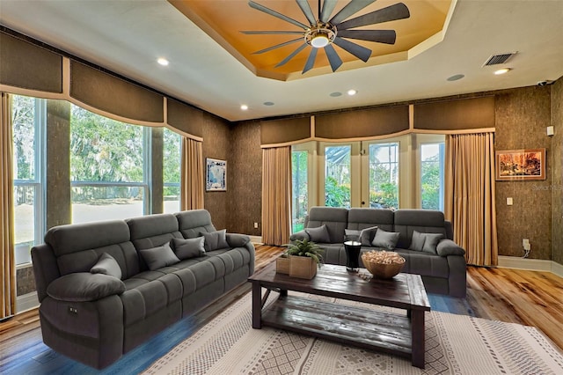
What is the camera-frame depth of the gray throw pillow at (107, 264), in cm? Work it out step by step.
Edges: (90, 269), (121, 277)
Real size across the view ~ 28.0 cm
Apparent size = sqrt((121 - 90)**2 + (277 - 269)**2) = 32 px
Focal length ~ 260 px
Depth = focal length * real size / apparent size = 260 * 28.0 / 32 = 227.5 cm
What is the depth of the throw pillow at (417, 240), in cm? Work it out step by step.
Edges: (420, 232), (414, 250)
Real size across the view ~ 26.1 cm
Apparent size = sqrt((420 - 414)**2 + (250 - 232)**2) = 19 px
Depth = focal length * real size / apparent size = 260 * 26.1 / 19 = 357.2 cm
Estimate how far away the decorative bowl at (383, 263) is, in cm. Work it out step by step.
Edges: (362, 261), (405, 261)
Real size across the view ~ 38.0 cm
Apparent size = 405 - 362 = 43 px
Depth = focal length * real size / apparent size = 260 * 38.0 / 43 = 229.8 cm
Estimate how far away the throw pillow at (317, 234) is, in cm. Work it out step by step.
Edges: (305, 232), (328, 232)
Real size across the view ~ 34.9 cm
Apparent size = 328 - 305 = 23 px
Depth = focal length * real size / apparent size = 260 * 34.9 / 23 = 394.5 cm
